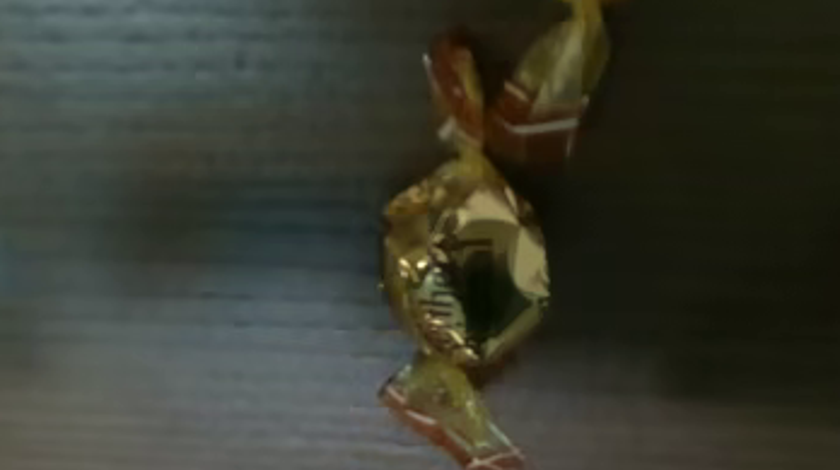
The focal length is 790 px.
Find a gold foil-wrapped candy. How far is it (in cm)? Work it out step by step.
Location: (464, 261)
Edges: (384, 254), (543, 256)
Size in pixels = sqrt((543 - 384)^2 + (256 - 254)^2) = 159 px
Physical size: about 2.0 cm
Distance = focal length * physical size / size in pixels = 790 * 2.0 / 159 = 9.9 cm
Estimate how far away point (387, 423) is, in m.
0.129
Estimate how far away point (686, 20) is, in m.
0.096
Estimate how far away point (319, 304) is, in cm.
11.9
